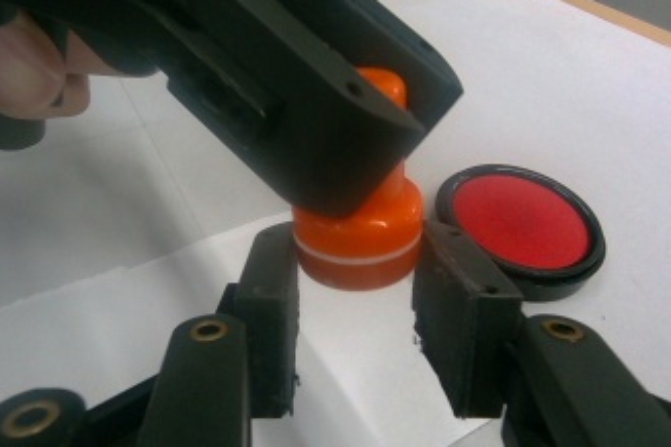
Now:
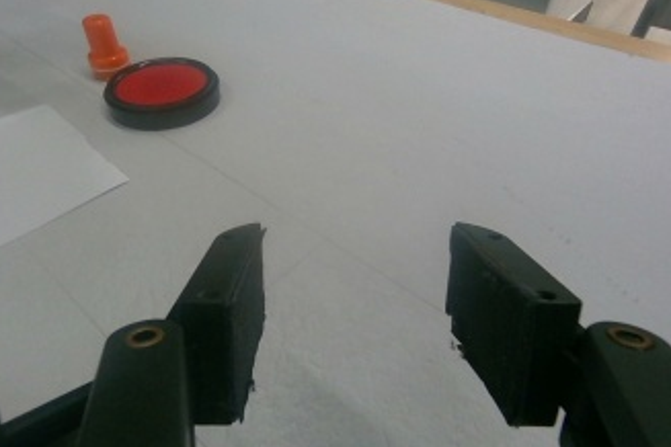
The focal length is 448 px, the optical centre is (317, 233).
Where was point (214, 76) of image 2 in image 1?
[596, 224]
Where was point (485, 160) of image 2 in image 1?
out of view
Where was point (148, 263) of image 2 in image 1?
out of view
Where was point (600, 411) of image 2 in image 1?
on the gripper
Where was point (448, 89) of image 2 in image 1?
out of view
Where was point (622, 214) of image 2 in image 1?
out of view
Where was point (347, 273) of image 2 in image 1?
out of view
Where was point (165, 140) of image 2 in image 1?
hidden
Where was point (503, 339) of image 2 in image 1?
on the gripper
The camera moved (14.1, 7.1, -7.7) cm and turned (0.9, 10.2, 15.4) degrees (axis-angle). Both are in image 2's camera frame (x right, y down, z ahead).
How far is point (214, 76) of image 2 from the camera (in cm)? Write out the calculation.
Match in image 1: (596, 224)
Lens distortion: small
Without the rotation = (596, 224) rotated by (-0.9, -10.2, -15.4) degrees = (486, 174)
Disparity in x = 486 - 214 = 272 px
Pixels from centre = 486 - 317 = 169 px
Depth = (focal length * move right - pixels from centre * move ahead) / disparity = (448 * 14.1 - 169 * (-7.7)) / 272 = (6316.8 - (-1301.3)) / 272 = 7618.1 / 272 = 28.0 cm
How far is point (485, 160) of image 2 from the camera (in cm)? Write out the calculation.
Match in image 1: out of view, so can't triangulate
Depth by eye: about 23.8 cm
